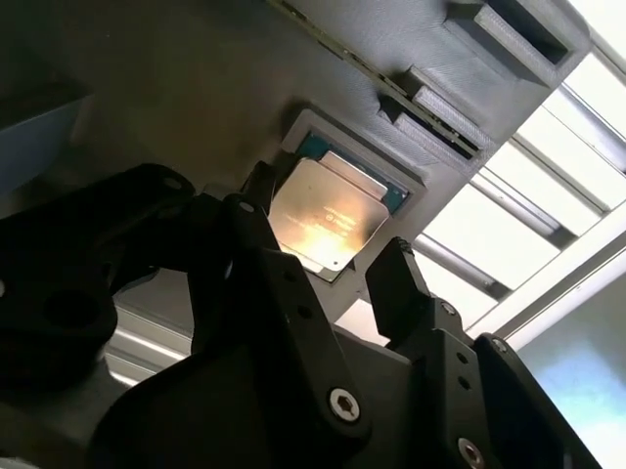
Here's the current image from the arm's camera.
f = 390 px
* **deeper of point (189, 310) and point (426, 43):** Point (189, 310).
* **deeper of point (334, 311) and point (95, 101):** Point (334, 311).
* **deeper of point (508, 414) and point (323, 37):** Point (323, 37).
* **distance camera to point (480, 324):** 21.2cm.
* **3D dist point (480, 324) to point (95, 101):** 21.2cm.
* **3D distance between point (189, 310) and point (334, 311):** 7.4cm.
